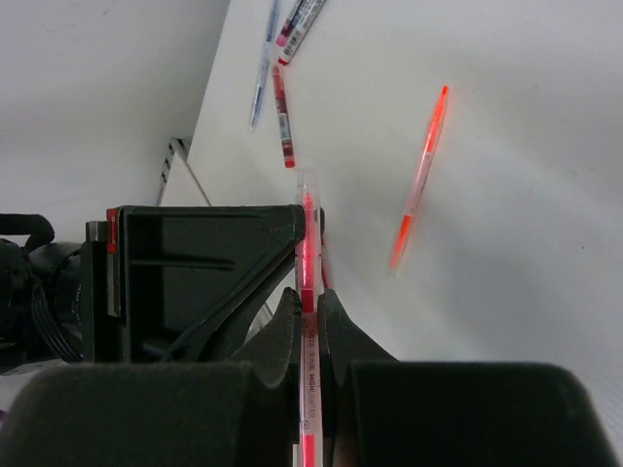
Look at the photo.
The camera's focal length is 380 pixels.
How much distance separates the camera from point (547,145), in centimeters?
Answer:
Roughly 21.6 centimeters.
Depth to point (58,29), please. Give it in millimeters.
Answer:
Roughly 504 millimeters from the viewpoint.
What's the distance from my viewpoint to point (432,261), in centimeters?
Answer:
The camera is 27.5 centimeters from point (432,261).
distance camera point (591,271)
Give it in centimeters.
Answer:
20.1 centimeters from the camera.
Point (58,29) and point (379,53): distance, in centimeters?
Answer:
Roughly 45.7 centimeters in a straight line.
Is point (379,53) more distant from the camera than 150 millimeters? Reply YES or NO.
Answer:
YES
